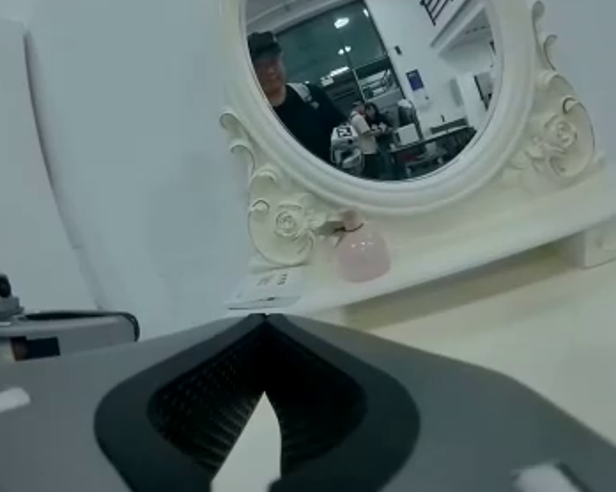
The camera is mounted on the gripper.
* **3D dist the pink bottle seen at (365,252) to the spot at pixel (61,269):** 876 mm
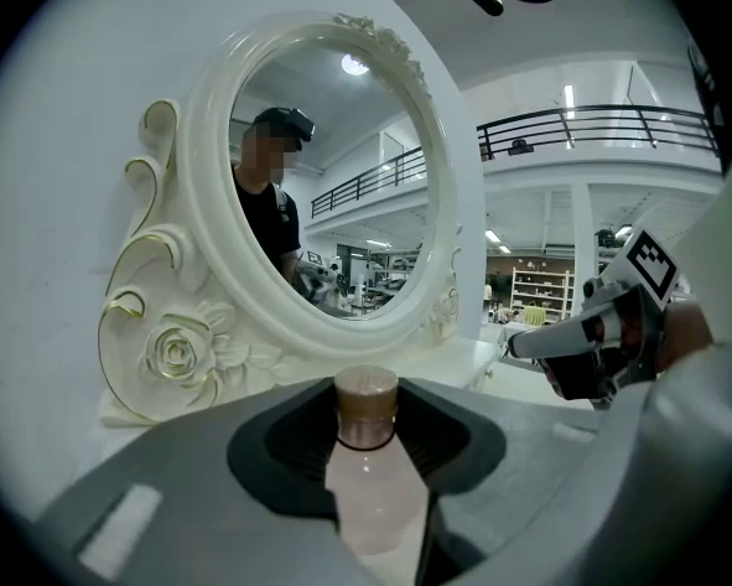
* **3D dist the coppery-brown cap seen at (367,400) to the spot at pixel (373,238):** 4936 mm
